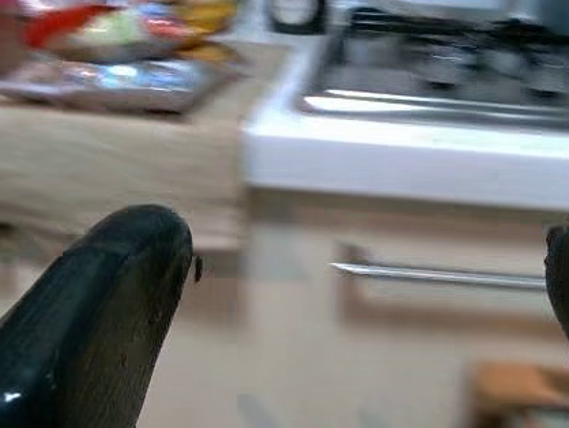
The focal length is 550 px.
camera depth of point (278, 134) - 33.4 centimeters
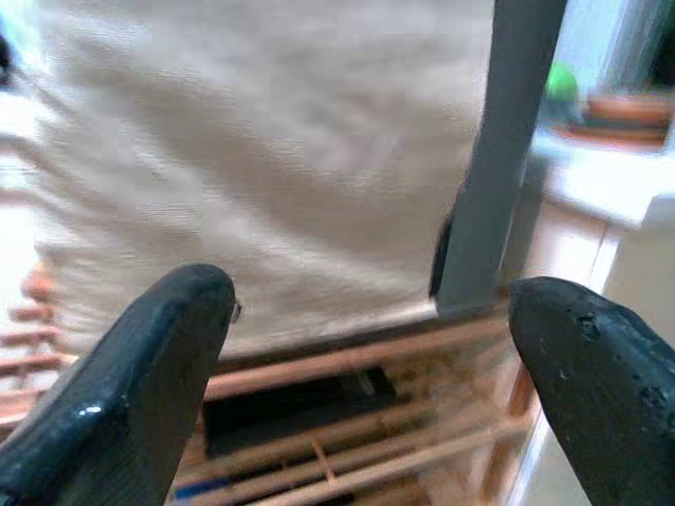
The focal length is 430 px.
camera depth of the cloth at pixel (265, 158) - 30.8 centimeters
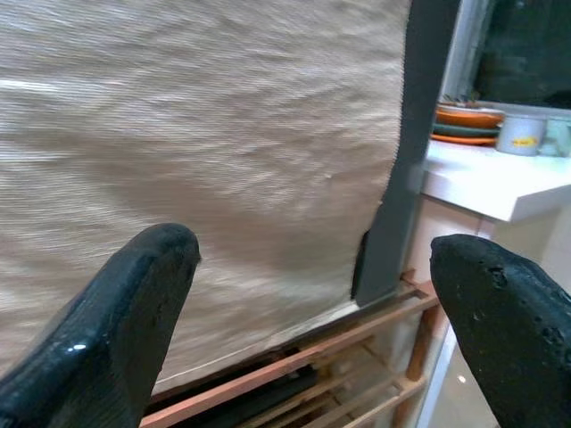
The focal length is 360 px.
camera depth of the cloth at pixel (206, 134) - 23.4 centimeters
